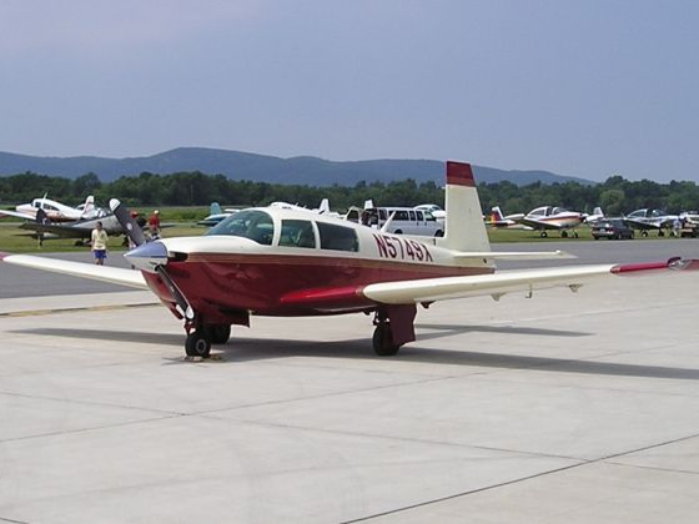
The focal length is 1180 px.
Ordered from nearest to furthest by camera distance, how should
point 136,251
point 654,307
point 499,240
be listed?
point 136,251, point 654,307, point 499,240

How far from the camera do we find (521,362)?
47.1ft

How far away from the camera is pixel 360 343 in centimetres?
1671

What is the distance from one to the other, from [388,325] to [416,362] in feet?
2.59

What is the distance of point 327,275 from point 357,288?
682 millimetres

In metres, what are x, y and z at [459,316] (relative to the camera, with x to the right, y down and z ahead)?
(1.97, 0.97, 21.13)

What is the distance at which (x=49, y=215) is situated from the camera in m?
68.9

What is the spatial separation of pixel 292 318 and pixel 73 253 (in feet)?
87.8

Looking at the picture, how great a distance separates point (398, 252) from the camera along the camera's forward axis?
650 inches

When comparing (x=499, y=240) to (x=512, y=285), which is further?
(x=499, y=240)

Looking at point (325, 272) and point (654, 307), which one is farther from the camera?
point (654, 307)

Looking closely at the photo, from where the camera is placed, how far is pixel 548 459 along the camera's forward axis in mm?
8590

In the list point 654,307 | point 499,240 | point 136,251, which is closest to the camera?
point 136,251

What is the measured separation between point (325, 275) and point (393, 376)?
2.61m

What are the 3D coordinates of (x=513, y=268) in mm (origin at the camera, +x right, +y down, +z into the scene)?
(4977, 208, 35882)

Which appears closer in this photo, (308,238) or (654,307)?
(308,238)

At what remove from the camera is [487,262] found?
18.2 m

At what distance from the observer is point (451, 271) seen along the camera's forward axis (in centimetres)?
1759

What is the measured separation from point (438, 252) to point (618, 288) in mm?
11022

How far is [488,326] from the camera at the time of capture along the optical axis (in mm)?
19268

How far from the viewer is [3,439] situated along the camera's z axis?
9.39 metres

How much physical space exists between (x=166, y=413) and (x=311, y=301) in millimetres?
4566

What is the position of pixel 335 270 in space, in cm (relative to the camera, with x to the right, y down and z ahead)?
(-19, 11, 1547)
